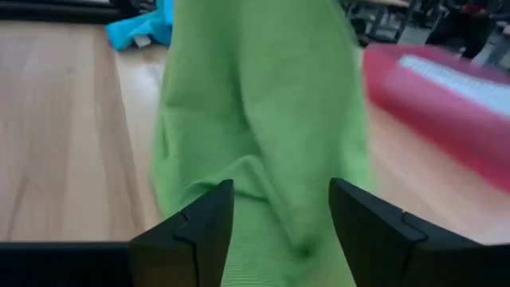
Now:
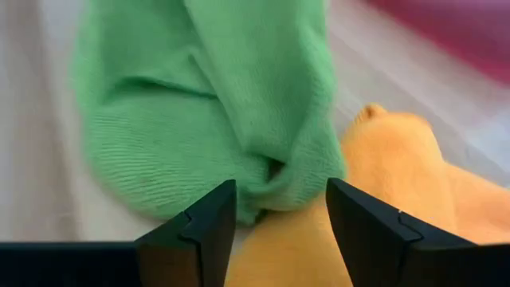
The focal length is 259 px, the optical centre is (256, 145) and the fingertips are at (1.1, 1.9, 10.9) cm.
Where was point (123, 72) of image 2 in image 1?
[195, 177]
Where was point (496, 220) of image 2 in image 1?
out of view
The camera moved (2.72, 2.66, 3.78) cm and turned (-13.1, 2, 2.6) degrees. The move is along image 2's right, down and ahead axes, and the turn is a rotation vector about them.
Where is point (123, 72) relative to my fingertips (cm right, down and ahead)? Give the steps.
In image 1: (195, 177)
Lens distortion: small
Without the rotation = (195, 177) rotated by (13.1, -2, -2.6) degrees = (186, 121)
Disparity in x = 186 − 123 = 63 px
Pixels from centre = 186 − 256 = -70 px
Depth = (focal length × move right − pixels from centre × move ahead) ÷ disparity = (259 × 2.72 − (-70) × 3.78) ÷ 63 = (704.48 − (-264.6)) ÷ 63 = 969.08 ÷ 63 = 15.4 cm
Right of the camera = (x − centre x) × depth ÷ focal length = (123 − 256) × 15.4 ÷ 259 = -7.9 cm
Down from the camera = (y − centre y) × depth ÷ focal length = (72 − 145) × 15.4 ÷ 259 = -4.3 cm
From the fingertips = (right, down, depth) − fingertips = (-7.9, -4.3, 15.4) − (1.1, 1.9, 10.9) = (-9.0, -6.2, 4.5) cm
Is that point where the fingertips would close? no
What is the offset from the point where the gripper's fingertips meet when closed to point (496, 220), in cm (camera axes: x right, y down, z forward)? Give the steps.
In image 1: out of view, so can't triangulate
Depth ≈ 13.4 cm
Right of the camera ≈ 12.6 cm
Down from the camera ≈ 3.9 cm
From the fingertips = (right, down, depth) − fingertips = (12.6, 3.9, 13.4) − (1.1, 1.9, 10.9) = (11.5, 2.0, 2.5) cm
Is that point where the fingertips would close? no
